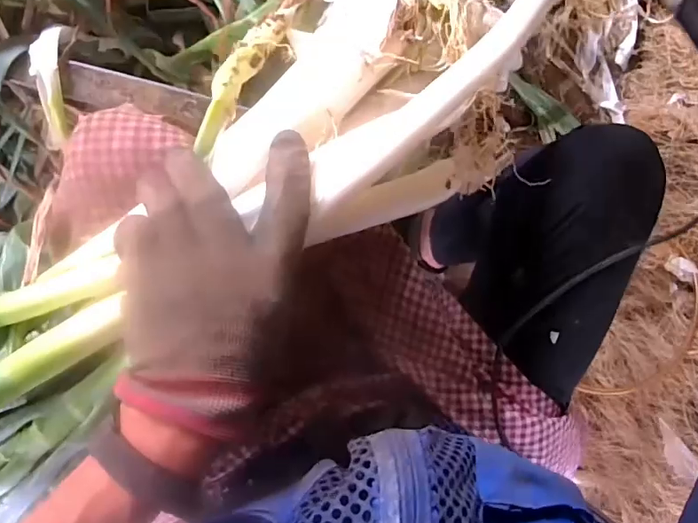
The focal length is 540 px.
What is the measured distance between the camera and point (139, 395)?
0.260 m

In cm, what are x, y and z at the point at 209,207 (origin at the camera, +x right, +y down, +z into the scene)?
(-7.2, -2.8, 27.3)

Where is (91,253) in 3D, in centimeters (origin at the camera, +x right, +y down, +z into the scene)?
(-15.5, -0.2, 30.4)

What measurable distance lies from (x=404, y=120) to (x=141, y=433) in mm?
218

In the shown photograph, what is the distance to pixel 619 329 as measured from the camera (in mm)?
811

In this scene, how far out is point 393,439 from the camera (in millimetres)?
260

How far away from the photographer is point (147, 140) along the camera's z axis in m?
0.325

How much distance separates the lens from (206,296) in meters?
0.260

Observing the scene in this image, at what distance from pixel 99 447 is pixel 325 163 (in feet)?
0.644

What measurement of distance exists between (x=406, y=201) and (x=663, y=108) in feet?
2.369

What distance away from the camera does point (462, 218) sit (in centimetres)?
65.2

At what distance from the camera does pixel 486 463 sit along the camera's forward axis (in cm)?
28.6

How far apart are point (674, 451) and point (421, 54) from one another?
2.065 feet

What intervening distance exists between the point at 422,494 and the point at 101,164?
10.60 inches

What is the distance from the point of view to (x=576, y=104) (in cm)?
88.4

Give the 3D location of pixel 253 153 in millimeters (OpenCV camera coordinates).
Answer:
(-56, -64, 312)

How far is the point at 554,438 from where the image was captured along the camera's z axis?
448 mm

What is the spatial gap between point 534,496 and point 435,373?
171mm
